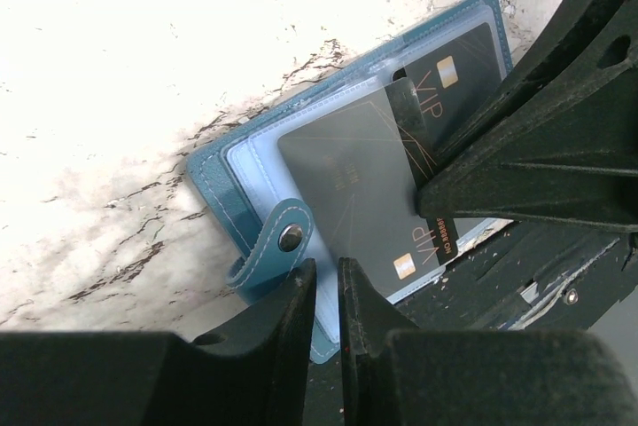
### Estimate the straight-line distance from the gripper tips to the card holder at (x=213, y=173). Measure in cm. Return JSON.
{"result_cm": 5.4}

### Estimate how much forward motion is left before the fingertips draw even with the black VIP card at (x=455, y=74). Measure in cm. Return JSON.
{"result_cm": 6.9}

### Which way, and how far, should the hand shift sideways to be centered on the black VIP card at (x=455, y=74), in cm? Return JSON. Count right as positive.
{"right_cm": 5.5}

